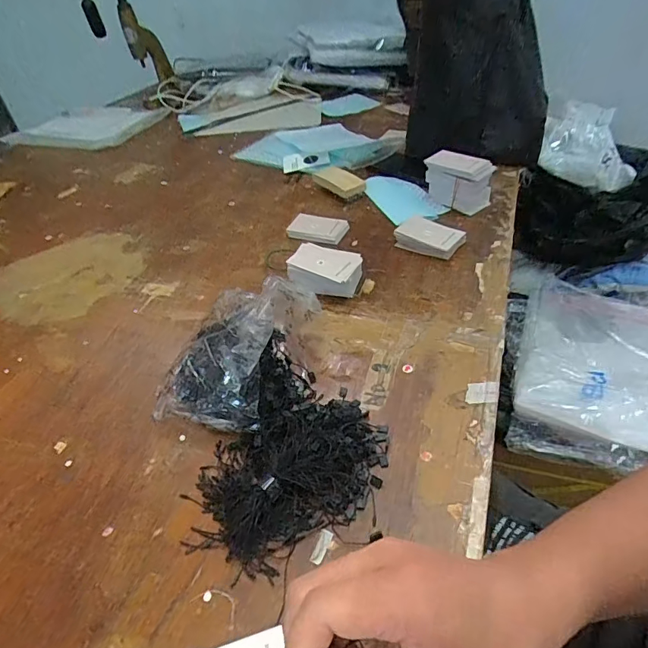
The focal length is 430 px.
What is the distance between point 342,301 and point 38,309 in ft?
1.316

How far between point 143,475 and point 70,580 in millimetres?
87

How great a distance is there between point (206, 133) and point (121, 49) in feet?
1.278

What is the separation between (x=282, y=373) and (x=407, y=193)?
1.450 feet

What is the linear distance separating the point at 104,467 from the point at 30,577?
0.300ft

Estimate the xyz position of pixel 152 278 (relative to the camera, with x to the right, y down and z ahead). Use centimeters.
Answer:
(-23.7, -6.3, 60.3)

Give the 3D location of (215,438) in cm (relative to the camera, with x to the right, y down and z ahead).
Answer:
(-10.0, 10.5, 39.9)

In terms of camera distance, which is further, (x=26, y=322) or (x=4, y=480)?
(x=26, y=322)

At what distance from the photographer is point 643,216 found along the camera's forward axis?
3.272 feet

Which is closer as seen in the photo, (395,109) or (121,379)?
(121,379)

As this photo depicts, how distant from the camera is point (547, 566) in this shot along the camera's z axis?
0.234 metres

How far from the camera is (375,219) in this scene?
26.67 inches

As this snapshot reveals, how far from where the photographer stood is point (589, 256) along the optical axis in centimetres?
109.6

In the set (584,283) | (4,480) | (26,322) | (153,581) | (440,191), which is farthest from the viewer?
(584,283)

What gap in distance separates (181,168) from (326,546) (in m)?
0.783

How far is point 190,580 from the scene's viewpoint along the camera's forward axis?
12.32 inches

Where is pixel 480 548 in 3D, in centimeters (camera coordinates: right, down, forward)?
(11.2, 16.1, 31.1)

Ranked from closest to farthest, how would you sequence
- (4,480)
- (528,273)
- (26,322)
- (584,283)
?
(4,480) → (26,322) → (584,283) → (528,273)

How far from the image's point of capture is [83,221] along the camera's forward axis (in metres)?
0.752

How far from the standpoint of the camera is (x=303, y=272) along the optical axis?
532 millimetres

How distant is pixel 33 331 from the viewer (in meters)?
0.540

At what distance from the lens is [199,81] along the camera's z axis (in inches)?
48.95
